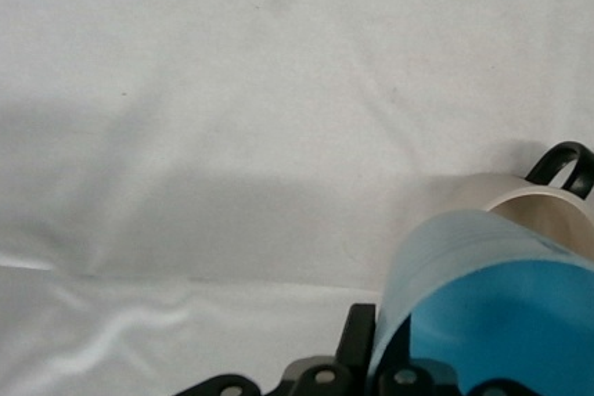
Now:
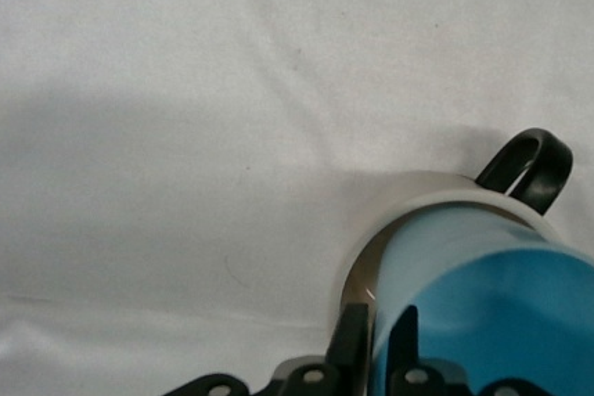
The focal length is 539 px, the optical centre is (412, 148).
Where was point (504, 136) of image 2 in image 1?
[544, 146]
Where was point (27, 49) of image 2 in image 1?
[198, 95]
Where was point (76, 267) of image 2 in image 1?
[236, 254]
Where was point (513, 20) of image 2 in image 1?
[547, 61]
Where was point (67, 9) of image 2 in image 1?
[226, 65]
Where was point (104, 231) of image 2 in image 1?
[256, 227]
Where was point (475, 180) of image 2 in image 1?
[525, 178]
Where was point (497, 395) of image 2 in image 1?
on the gripper
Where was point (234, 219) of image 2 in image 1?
[350, 213]
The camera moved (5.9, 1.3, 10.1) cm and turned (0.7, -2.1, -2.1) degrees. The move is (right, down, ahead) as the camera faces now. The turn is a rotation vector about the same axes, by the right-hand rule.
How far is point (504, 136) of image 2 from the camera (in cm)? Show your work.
In image 1: (544, 146)
Lens distortion: small
Corrected for the turn = (544, 146) rotated by (-0.7, 2.1, 2.1) degrees = (565, 158)
Parallax in x = 565 - 504 = 61 px
Pixels from centre = 565 - 412 = 153 px
Depth = (focal length * move right - pixels from centre * move ahead) / parallax = (539 * 5.9 - 153 * 10.1) / 61 = (3180.1 - 1545.3) / 61 = 1634.8 / 61 = 26.8 cm
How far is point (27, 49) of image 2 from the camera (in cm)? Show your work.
In image 1: (198, 95)
Lens distortion: small
Corrected for the turn = (198, 95) rotated by (-0.7, 2.1, 2.1) degrees = (223, 95)
Parallax in x = 223 - 27 = 196 px
Pixels from centre = 223 - 412 = -189 px
Depth = (focal length * move right - pixels from centre * move ahead) / parallax = (539 * 5.9 - (-189) * 10.1) / 196 = (3180.1 - (-1908.9)) / 196 = 5089 / 196 = 26.0 cm
